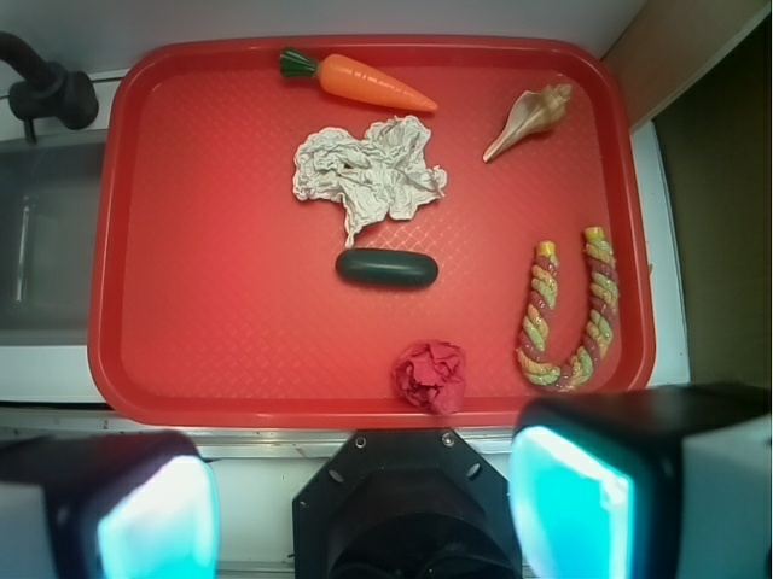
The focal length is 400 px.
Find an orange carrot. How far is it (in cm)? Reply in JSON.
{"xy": [362, 81], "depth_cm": 29.8}
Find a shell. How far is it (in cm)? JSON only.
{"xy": [532, 117], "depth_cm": 29.5}
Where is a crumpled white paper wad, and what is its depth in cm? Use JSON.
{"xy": [368, 170], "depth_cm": 27.5}
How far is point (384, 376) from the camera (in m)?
0.282
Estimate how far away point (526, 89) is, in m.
0.319
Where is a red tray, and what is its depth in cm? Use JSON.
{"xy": [218, 302], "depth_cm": 28.9}
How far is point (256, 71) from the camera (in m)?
0.315
